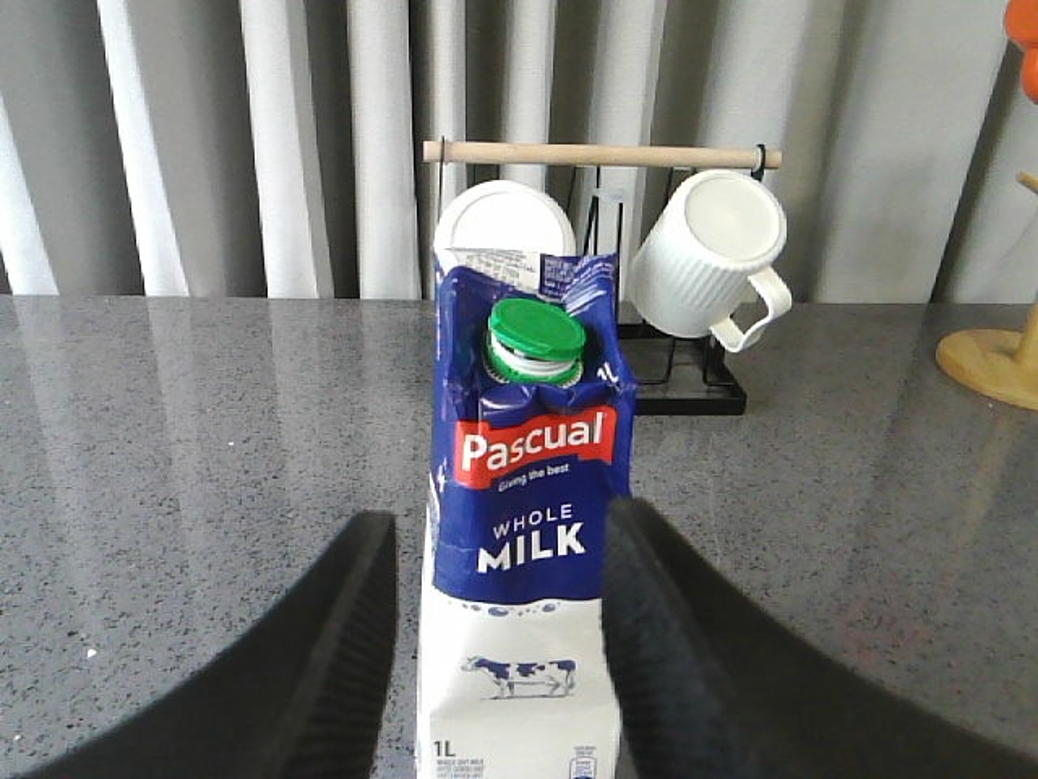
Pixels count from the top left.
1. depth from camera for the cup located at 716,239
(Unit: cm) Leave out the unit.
49.1
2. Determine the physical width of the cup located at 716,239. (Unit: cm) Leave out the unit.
10.0
